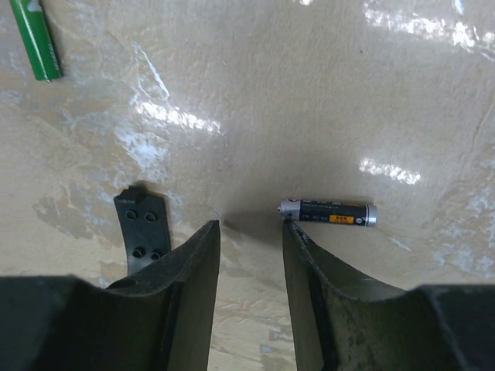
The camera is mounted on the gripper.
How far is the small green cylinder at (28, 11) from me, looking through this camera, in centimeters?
12.1 cm.
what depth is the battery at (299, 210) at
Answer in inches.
5.5 in.
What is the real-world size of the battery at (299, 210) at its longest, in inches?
1.7 in.
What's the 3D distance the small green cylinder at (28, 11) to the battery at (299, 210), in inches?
5.5 in.
